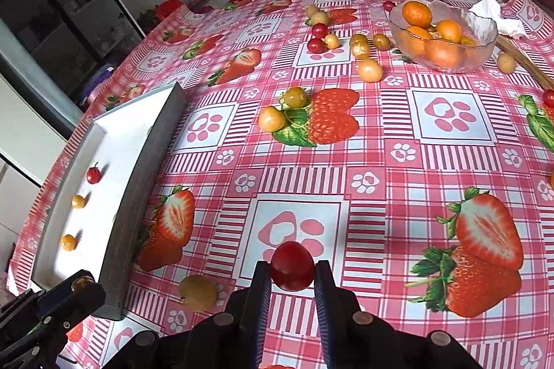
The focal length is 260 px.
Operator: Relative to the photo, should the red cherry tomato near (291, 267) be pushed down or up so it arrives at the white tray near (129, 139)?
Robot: up
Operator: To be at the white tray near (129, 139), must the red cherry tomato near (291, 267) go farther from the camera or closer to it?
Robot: farther
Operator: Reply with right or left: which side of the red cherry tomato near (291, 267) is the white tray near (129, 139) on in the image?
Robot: left
